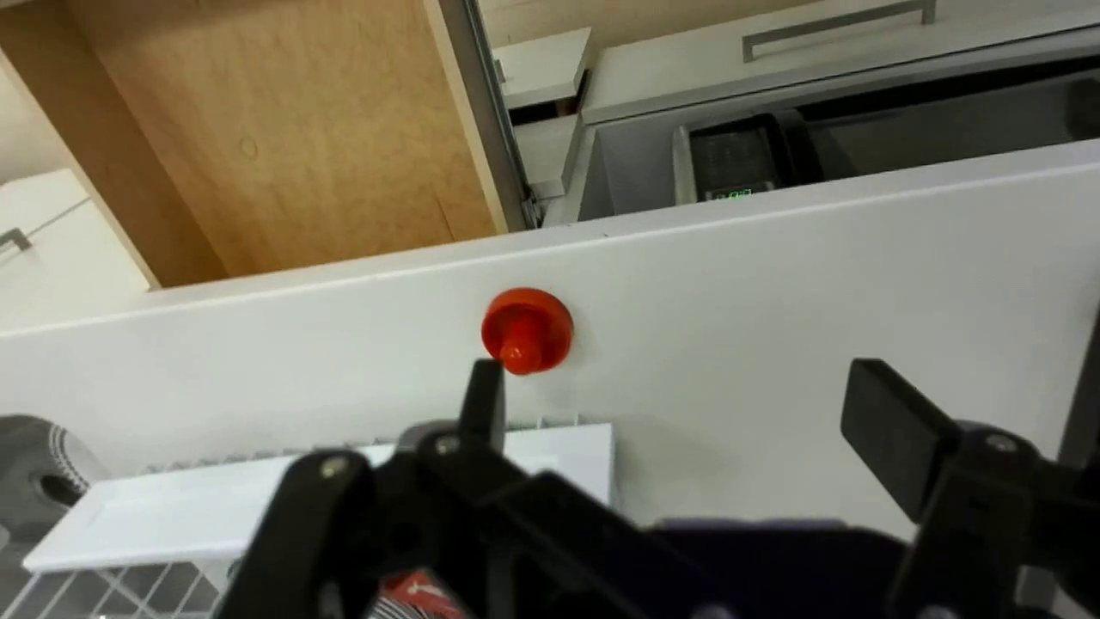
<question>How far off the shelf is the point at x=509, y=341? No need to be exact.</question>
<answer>It's 3 centimeters up.</answer>
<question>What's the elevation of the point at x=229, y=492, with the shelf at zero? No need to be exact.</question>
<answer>It's 9 centimeters up.</answer>
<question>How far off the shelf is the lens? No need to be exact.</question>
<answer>The camera is at 42 centimeters.</answer>
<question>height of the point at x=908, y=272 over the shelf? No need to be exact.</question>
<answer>Its height is 0 centimeters.</answer>
